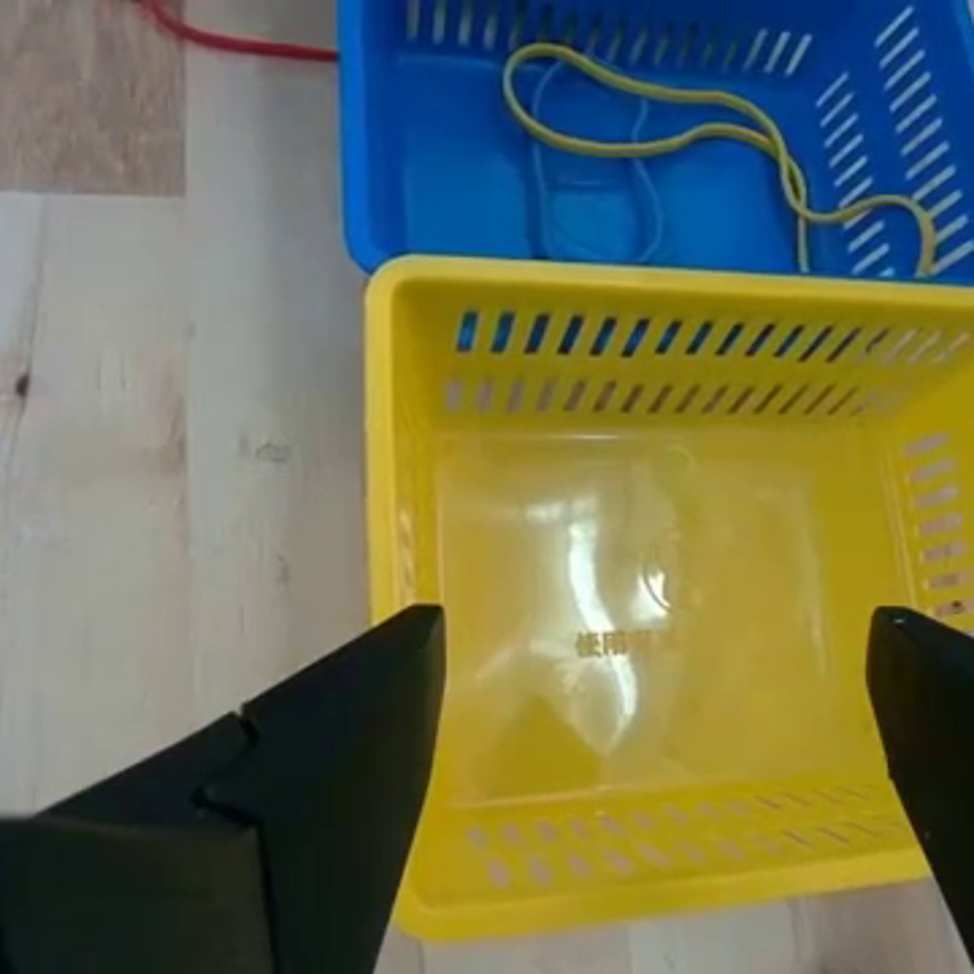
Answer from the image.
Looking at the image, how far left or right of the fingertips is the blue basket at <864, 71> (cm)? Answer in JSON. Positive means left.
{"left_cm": -7.0}
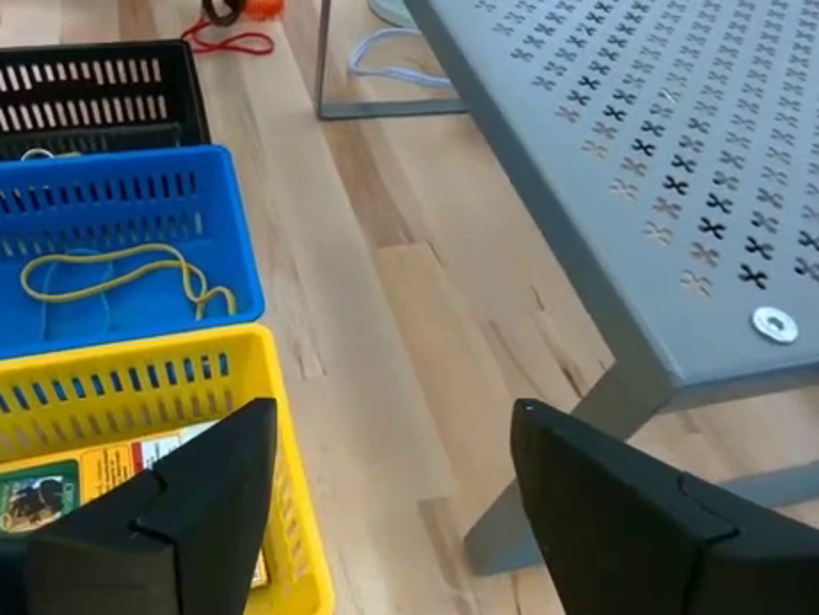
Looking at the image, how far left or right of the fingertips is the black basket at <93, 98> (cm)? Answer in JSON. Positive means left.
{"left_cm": 16.5}
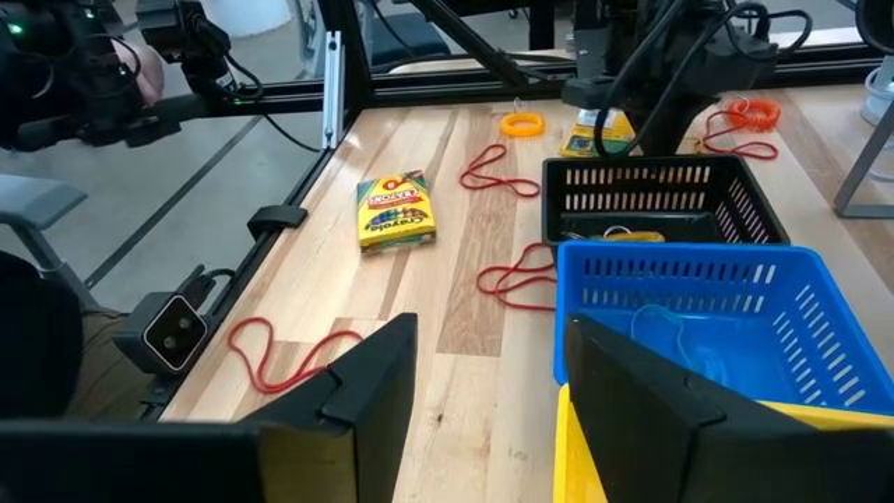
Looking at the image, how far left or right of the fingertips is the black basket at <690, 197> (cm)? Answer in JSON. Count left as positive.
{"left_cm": -19.5}
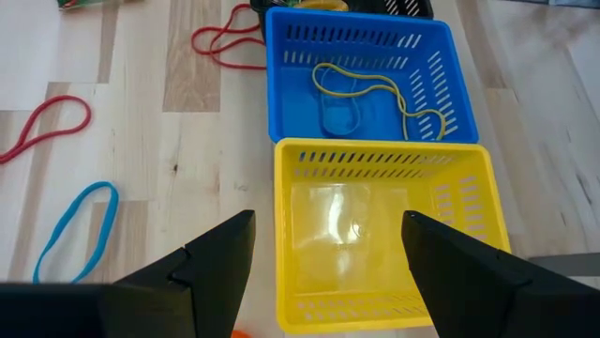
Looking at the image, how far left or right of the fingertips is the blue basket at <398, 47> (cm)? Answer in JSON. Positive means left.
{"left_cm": -7.7}
